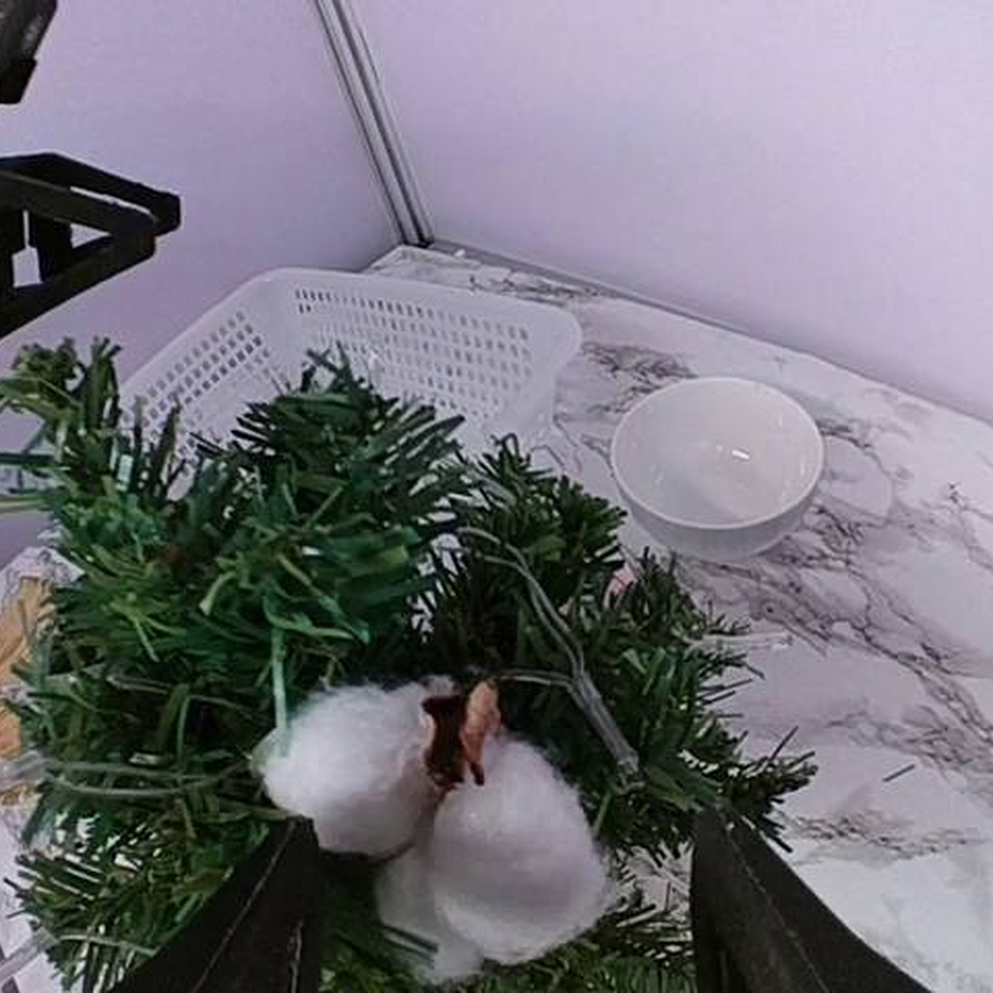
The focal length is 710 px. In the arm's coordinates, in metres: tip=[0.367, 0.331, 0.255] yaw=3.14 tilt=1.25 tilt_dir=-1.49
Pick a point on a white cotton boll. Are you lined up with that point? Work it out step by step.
White cotton boll: at (520, 880)
Where the gripper would land if it went straight down: (506, 851)
Offset right in the picture ≈ 0.001 m
Offset up in the picture ≈ -0.004 m
Picture right, in the arm's axes = (cos(yaw), sin(yaw)) = (cos(3.14), sin(3.14)) = (-1.000, 0.002)
Picture up, in the arm's axes = (-sin(yaw), cos(yaw)) = (-0.002, -1.000)
Move = offset right · picture right + offset up · picture up = 0.001 · (-1.000, 0.002) + (-0.004) · (-0.002, -1.000) = (-0.001, 0.004) m
New position = tip + move = (0.367, 0.331) + (-0.001, 0.004) = (0.366, 0.335) m
Distance to move = √((-0.001)² + 0.004²) = 0.004 m
Lined up (within 0.02 m)? 0.004 < 0.02, so yes
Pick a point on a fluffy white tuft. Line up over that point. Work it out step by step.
Fluffy white tuft: at (404, 894)
Where the gripper would land if it went straight down: (506, 851)
Offset right in the picture ≈ -0.018 m
Offset up in the picture ≈ -0.005 m
Picture right, in the arm's axes = (cos(yaw), sin(yaw)) = (cos(3.14), sin(3.14)) = (-1.000, 0.002)
Picture up, in the arm's axes = (-sin(yaw), cos(yaw)) = (-0.002, -1.000)
Move = offset right · picture right + offset up · picture up = -0.018 · (-1.000, 0.002) + (-0.005) · (-0.002, -1.000) = (0.018, 0.005) m
New position = tip + move = (0.367, 0.331) + (0.018, 0.005) = (0.385, 0.336) m
Distance to move = √(0.018² + 0.005²) = 0.019 m
Lined up already (within 0.02 m)? 0.019 < 0.02, so yes
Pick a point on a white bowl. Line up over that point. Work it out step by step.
White bowl: at (716, 460)
Where the gripper would land if it went straight down: (506, 851)
Offset right in the picture ≈ 0.086 m
Offset up in the picture ≈ 0.279 m
Picture right, in the arm's axes = (cos(yaw), sin(yaw)) = (cos(3.14), sin(3.14)) = (-1.000, 0.002)
Picture up, in the arm's axes = (-sin(yaw), cos(yaw)) = (-0.002, -1.000)
Move = offset right · picture right + offset up · picture up = 0.086 · (-1.000, 0.002) + 0.279 · (-0.002, -1.000) = (-0.087, -0.279) m
New position = tip + move = (0.367, 0.331) + (-0.087, -0.279) = (0.280, 0.052) m
Distance to move = √((-0.087)² + (-0.279)²) = 0.292 m
Lined up already (within 0.02 m)? 0.292 ≥ 0.02, so no
